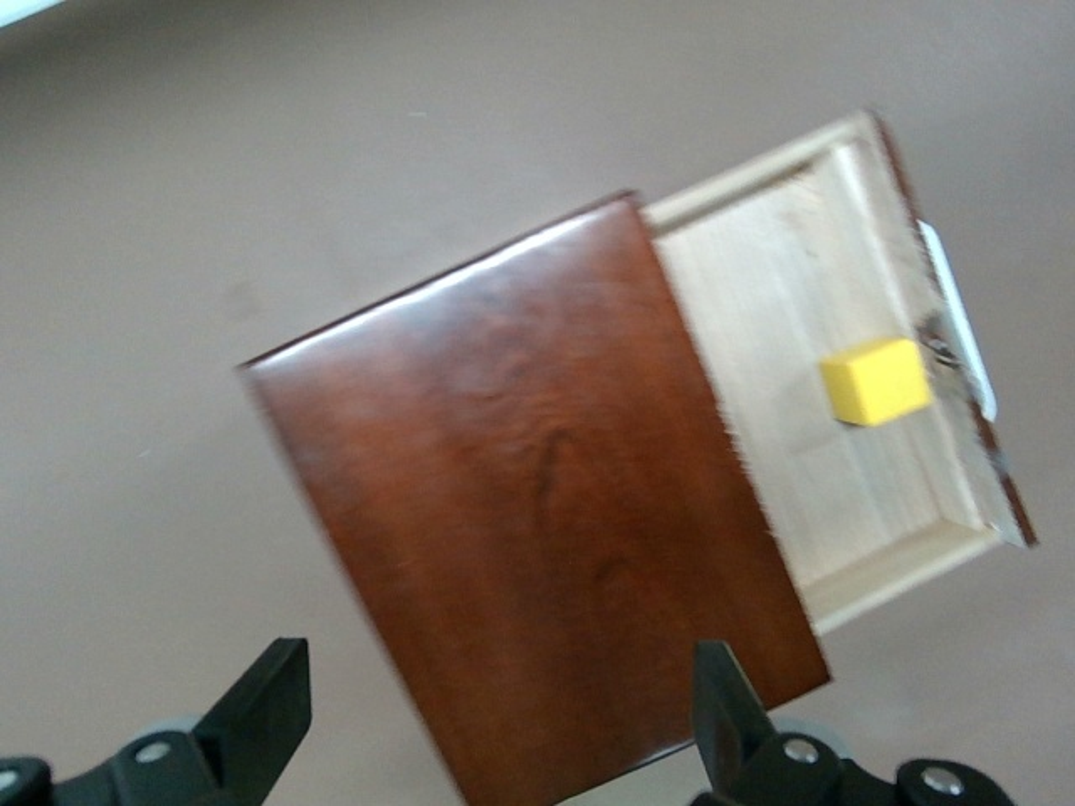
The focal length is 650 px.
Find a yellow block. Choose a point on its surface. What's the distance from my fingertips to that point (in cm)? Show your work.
Where the fingertips would meet: at (501, 656), depth ≈ 16.4 cm
Yellow block: at (875, 382), depth ≈ 45.5 cm
Ahead = object depth - fingertip depth = 45.5 - 16.4 = 29.1 cm
Right of the fingertips ≈ 24.5 cm
Down from the fingertips ≈ -8.2 cm
Distance = √(ahead² + right² + down²) = √(29.1² + 24.5² + (-8.2)²) = 38.9 cm
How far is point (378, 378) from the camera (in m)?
0.388
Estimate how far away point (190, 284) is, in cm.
57.9
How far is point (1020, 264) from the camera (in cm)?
60.6
